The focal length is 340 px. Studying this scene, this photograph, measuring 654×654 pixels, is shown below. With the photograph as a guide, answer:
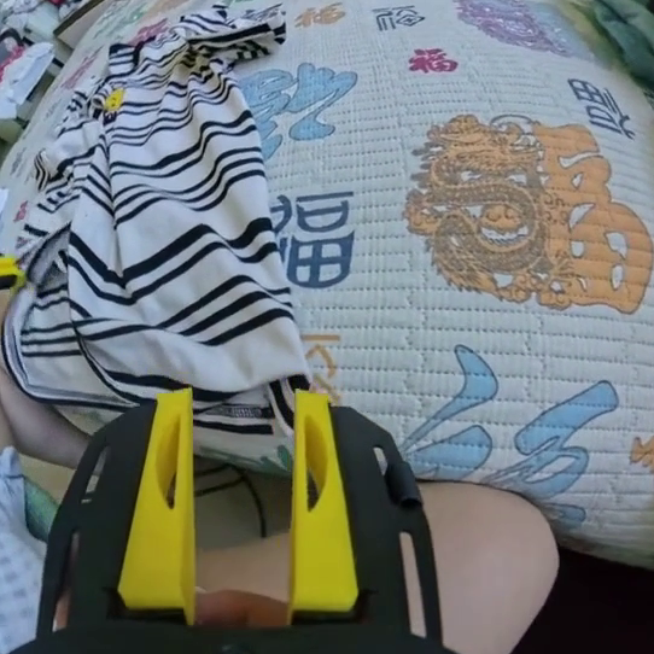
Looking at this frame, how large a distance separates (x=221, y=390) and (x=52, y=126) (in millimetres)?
862

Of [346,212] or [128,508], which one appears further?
[346,212]

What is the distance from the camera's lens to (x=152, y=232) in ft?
1.071

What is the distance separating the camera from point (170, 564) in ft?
0.166

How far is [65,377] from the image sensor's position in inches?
13.22

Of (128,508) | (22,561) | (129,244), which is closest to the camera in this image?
(128,508)

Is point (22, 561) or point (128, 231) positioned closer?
point (22, 561)

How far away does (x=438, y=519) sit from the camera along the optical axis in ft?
0.585

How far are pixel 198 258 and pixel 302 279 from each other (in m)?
0.104

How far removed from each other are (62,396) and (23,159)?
0.734m

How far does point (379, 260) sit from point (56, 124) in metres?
0.851

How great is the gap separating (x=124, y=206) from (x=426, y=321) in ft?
1.130

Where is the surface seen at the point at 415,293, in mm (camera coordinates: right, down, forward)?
(64, -25, 245)

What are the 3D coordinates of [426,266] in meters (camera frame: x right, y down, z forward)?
(0.073, -0.046, 0.250)

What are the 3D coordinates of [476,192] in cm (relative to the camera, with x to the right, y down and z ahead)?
(12.1, -10.9, 25.7)

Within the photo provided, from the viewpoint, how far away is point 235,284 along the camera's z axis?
278 mm

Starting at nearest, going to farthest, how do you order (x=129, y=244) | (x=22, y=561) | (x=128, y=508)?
(x=128, y=508) < (x=22, y=561) < (x=129, y=244)

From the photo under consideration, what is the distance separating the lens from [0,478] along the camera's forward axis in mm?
255

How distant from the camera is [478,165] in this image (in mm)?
264

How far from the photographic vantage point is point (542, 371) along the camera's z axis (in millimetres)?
208

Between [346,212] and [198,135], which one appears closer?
[346,212]

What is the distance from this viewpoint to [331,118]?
317 mm

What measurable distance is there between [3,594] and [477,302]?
17.65 inches
